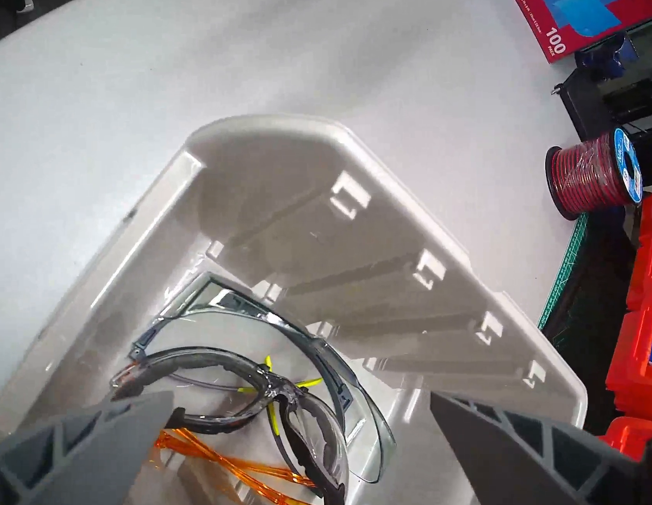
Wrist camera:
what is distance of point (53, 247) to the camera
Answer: approx. 0.176 m
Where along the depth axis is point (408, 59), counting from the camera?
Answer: approx. 0.353 m
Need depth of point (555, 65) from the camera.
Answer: approx. 0.552 m
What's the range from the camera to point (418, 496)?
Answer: approx. 0.211 m
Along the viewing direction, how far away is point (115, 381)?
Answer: approx. 0.172 m
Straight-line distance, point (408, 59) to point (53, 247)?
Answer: approx. 0.328 m
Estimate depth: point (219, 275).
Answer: approx. 0.214 m
